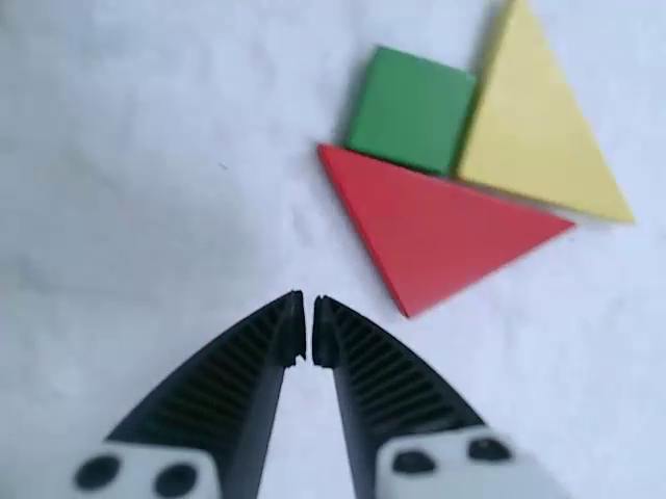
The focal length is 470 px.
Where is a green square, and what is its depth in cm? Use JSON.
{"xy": [413, 109], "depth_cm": 16.2}
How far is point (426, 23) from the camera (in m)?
0.165
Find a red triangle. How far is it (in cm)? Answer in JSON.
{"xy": [437, 230], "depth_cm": 15.9}
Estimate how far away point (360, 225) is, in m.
0.158
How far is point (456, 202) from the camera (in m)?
0.159
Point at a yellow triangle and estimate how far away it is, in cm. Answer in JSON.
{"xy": [536, 136], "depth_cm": 16.3}
